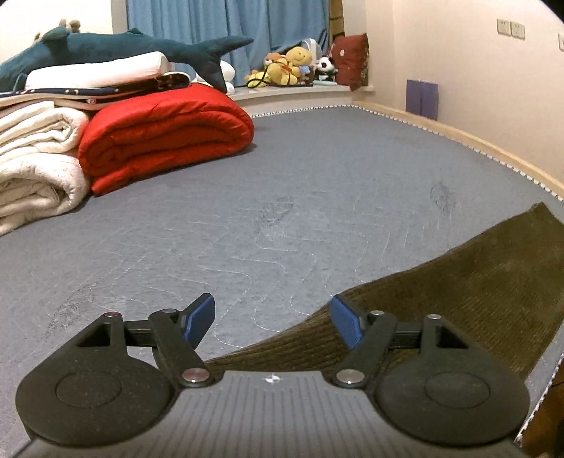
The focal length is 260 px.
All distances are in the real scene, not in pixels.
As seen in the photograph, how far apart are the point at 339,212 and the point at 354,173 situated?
0.204 meters

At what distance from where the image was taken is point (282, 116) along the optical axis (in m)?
1.269

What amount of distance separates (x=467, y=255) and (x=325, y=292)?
234mm

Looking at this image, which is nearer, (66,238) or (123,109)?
(66,238)

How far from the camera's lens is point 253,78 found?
1.448 metres

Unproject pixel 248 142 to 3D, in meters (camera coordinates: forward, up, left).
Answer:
(0.836, 0.326, 0.082)

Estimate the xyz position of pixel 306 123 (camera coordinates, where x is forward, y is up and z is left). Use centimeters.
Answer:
(110.6, 52.7, -15.1)

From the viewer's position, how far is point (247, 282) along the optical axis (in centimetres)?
37.4

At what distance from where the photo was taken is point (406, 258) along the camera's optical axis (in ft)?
1.269

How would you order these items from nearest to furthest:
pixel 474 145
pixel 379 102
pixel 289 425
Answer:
pixel 289 425, pixel 474 145, pixel 379 102

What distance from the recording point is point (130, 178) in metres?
0.742

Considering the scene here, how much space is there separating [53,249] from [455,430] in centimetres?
74.6

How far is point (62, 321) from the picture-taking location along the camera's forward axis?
0.312 m

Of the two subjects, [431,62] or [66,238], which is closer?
[66,238]

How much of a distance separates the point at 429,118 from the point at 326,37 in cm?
110.1

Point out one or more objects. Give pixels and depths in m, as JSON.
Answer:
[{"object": "folded red quilt", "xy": [165, 134], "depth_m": 0.703}]

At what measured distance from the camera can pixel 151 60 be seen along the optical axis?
2.094ft

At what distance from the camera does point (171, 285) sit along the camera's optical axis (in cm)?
37.4
